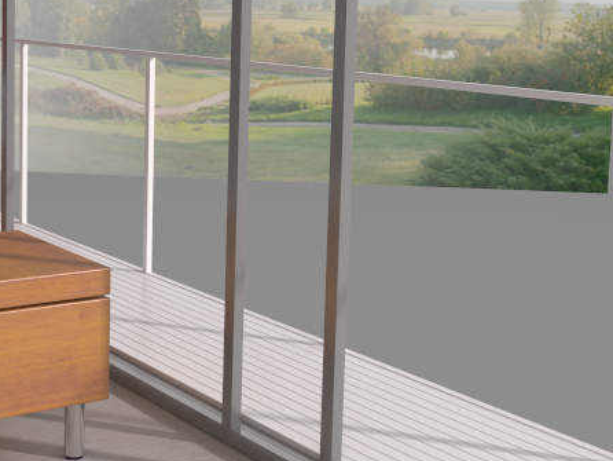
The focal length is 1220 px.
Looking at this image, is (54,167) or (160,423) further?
(54,167)

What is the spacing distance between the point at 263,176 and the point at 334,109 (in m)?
21.2

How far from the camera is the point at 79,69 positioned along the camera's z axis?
24124 mm

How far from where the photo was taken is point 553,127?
79.1 feet

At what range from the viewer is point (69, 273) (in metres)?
3.38

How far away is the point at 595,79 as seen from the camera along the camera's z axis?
2391cm

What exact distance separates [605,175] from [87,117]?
10264mm

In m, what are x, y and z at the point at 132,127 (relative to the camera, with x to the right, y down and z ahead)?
(-3.50, -2.07, 24.32)

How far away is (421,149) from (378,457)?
20988 mm

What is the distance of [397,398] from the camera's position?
3994 mm

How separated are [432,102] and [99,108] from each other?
6.62 metres

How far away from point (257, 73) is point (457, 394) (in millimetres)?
20378

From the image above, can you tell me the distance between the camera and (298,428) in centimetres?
367

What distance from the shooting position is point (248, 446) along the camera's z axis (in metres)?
3.62

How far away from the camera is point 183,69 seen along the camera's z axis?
24.1m

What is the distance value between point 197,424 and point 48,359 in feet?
2.08

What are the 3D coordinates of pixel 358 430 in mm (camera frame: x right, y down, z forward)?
(148, 585, 3689)

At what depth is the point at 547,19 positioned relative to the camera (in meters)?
23.7

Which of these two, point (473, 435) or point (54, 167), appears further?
point (54, 167)

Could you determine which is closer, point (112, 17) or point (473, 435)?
point (473, 435)

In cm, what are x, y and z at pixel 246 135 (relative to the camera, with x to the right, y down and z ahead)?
(-17, -28, 354)
